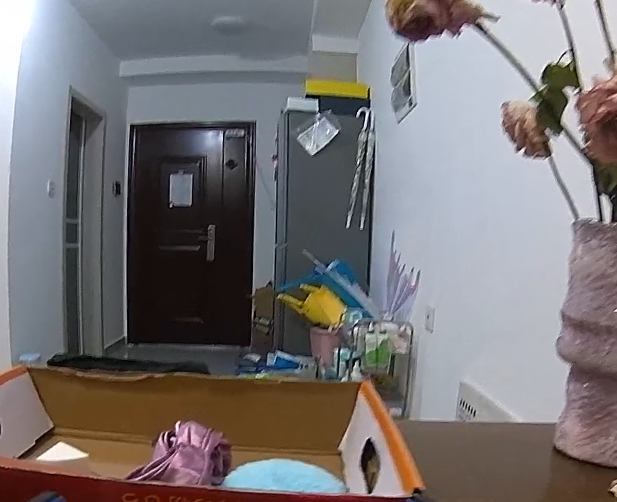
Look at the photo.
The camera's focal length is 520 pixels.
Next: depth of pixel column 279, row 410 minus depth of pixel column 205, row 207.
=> -13.9 ft
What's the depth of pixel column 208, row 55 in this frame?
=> 14.6 ft
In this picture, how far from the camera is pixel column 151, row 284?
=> 15.2 ft
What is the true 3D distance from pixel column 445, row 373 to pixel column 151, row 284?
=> 11.7 ft
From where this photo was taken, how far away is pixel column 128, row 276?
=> 15.2 ft
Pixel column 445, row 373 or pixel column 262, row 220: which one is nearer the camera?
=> Pixel column 445, row 373
